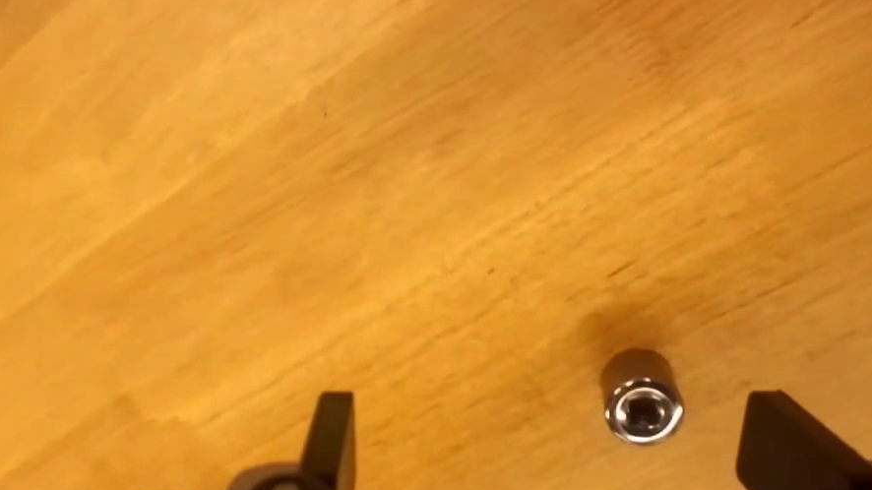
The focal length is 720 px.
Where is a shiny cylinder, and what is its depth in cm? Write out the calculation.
Location: (639, 381)
Edges: (636, 349), (648, 444)
Size in pixels = √((648 − 636)² + (444 − 349)²) = 96 px
Actual size ≈ 3.6 cm
Depth = focal length × actual size ÷ size in pixels = 720 × 3.6 ÷ 96 = 27.0 cm
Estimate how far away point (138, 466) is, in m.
0.35
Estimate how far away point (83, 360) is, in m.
0.33
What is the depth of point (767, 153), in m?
0.25
